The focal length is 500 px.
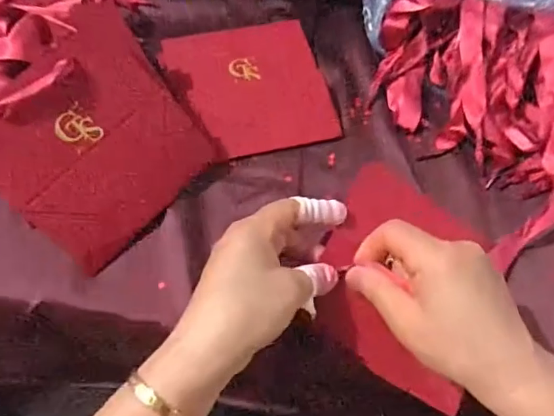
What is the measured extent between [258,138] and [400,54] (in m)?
0.160

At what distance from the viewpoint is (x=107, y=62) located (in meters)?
0.382

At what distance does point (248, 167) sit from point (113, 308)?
164 millimetres

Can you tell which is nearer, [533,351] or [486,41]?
[533,351]

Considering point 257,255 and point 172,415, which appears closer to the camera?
point 172,415

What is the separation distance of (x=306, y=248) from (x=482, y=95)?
0.236 metres

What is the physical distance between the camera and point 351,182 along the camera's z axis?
44.4cm

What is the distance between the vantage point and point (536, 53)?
453mm

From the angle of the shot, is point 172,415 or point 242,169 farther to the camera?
point 242,169

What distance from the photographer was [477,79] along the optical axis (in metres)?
0.451

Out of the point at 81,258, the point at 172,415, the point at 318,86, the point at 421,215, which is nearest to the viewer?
the point at 172,415

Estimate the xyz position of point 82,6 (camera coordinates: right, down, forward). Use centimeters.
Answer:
(-15.5, -16.1, 39.9)

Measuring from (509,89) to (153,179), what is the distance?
333 millimetres

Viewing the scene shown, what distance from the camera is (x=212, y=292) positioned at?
0.281m

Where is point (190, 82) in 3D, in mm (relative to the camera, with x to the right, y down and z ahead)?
(-81, -117, 465)

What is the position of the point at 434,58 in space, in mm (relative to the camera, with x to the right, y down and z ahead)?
(154, -146, 488)

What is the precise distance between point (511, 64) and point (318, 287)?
299 mm

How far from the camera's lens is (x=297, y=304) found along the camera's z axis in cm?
29.8

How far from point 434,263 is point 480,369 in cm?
6.2

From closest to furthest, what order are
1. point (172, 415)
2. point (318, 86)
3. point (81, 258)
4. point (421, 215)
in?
point (172, 415)
point (81, 258)
point (421, 215)
point (318, 86)

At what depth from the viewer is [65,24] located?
1.270 ft

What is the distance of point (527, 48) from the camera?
458mm

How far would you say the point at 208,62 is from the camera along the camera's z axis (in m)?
0.478
